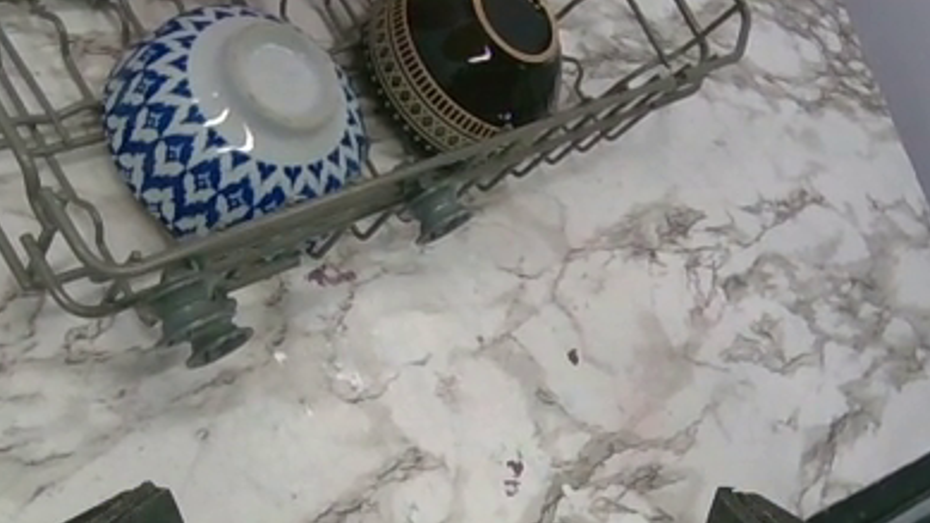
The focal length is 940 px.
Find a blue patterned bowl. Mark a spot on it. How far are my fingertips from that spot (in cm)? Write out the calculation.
Where the fingertips would meet: at (441, 515), depth: about 14.9 cm
Blue patterned bowl: at (233, 122), depth: about 37.2 cm
Ahead = object depth - fingertip depth = 37.2 - 14.9 = 22.3 cm
Right of the fingertips: about -9.3 cm
Down from the fingertips: about -12.8 cm
Straight-line distance = sqrt(ahead^2 + right^2 + down^2) = sqrt(22.3^2 + (-9.3)^2 + (-12.8)^2) = 27.3 cm
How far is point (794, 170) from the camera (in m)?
0.70
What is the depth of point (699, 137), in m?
0.64
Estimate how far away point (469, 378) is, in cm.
47.8
